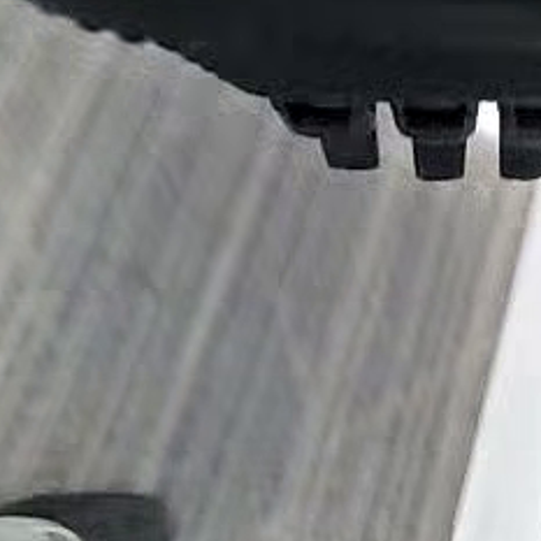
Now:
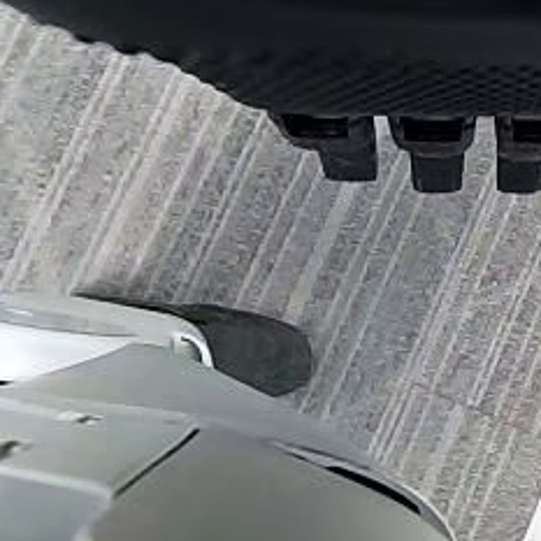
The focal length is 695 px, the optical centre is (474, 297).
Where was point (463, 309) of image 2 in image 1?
[330, 442]
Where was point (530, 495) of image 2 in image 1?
out of view
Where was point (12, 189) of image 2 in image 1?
out of view
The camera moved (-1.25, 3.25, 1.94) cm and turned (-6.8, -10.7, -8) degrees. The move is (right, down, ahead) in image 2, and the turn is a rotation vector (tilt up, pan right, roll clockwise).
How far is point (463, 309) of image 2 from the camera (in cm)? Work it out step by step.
Match in image 1: (330, 442)
Lens distortion: small
Corrected for the turn = (330, 442) rotated by (6.8, 10.7, 8) degrees = (450, 344)
Disparity in y = 344 - 309 = 35 px
Pixels from centre = 344 - 297 = 47 px
Depth = (focal length * move down - pixels from centre * move ahead) / disparity = (695 * 3.25 - 47 * 1.94) / 35 = (2258.75 - 91.18) / 35 = 2167.57 / 35 = 61.9 cm
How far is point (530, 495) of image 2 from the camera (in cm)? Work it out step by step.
Match in image 1: out of view, so can't triangulate
Estimated depth ~ 65.1 cm
